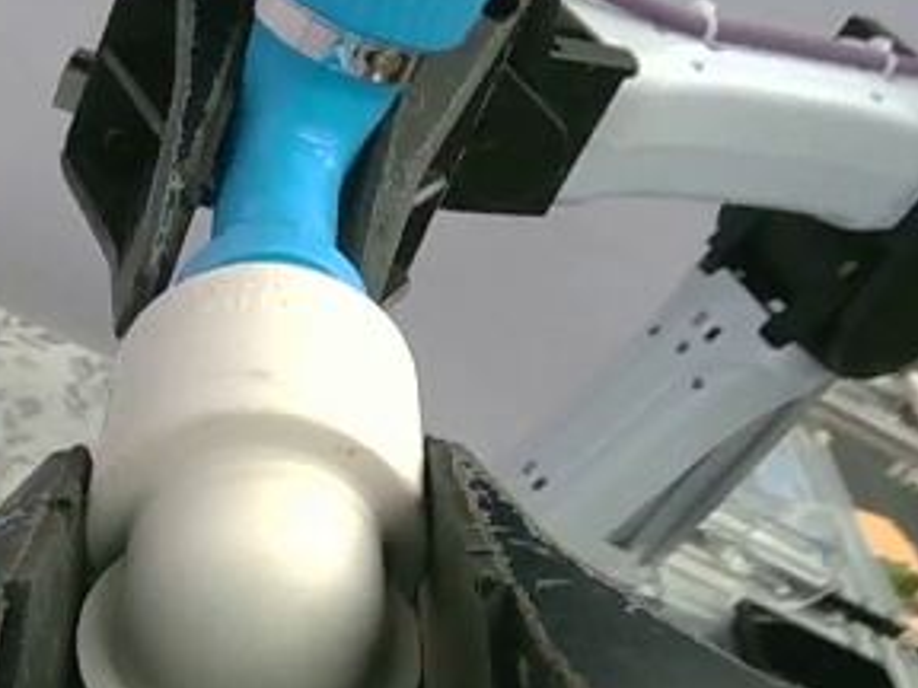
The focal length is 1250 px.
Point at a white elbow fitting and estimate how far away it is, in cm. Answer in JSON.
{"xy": [256, 469], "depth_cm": 12.2}
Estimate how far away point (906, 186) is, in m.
0.476
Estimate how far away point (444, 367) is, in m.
0.947
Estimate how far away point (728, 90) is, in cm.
40.8
